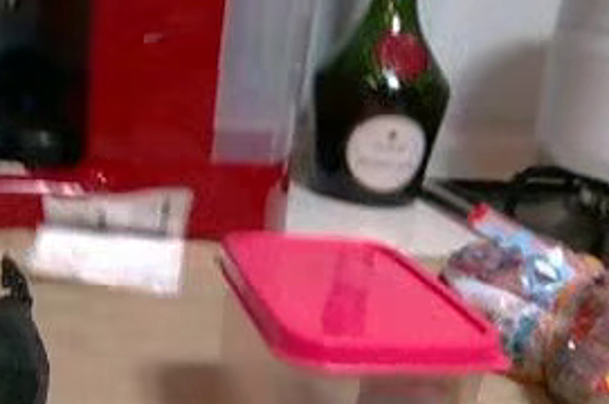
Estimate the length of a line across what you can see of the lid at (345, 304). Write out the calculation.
Actual span ~ 6.6 cm
Endpoints: (239, 296), (476, 316)
Span in pixels = sqrt((476 - 239)**2 + (316 - 296)**2) = 238 px
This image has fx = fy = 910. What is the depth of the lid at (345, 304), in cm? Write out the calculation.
Depth = focal length * actual span / span in pixels = 910 * 6.6 / 238 = 25.2 cm
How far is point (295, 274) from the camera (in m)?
0.269
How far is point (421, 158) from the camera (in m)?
0.643
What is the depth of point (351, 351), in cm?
22.4
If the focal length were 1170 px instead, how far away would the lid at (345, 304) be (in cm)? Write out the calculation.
Depth = focal length * actual span / span in pixels = 1170 * 6.6 / 238 = 32.4 cm
